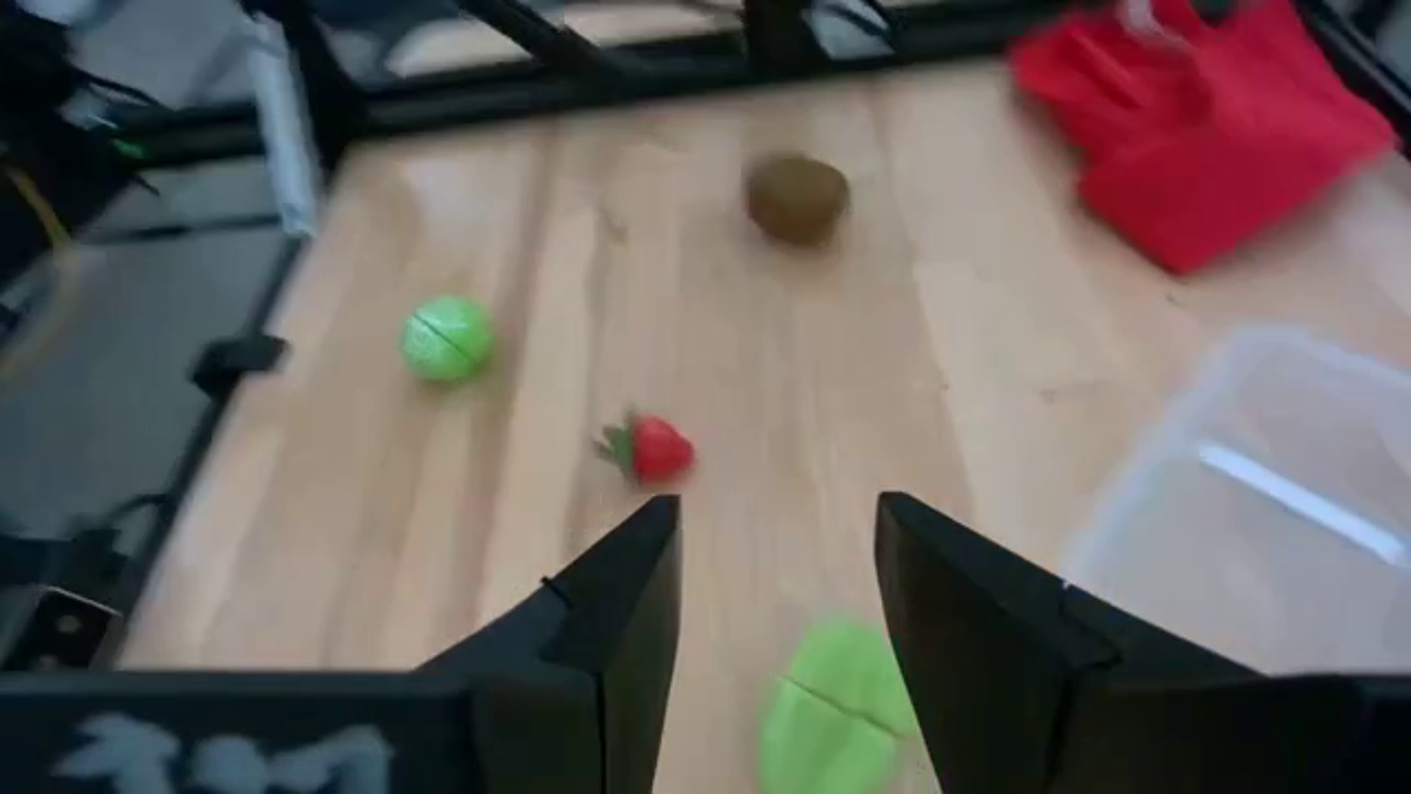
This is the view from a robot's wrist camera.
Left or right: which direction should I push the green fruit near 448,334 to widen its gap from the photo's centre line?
Left.
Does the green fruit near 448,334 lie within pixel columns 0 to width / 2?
Yes.
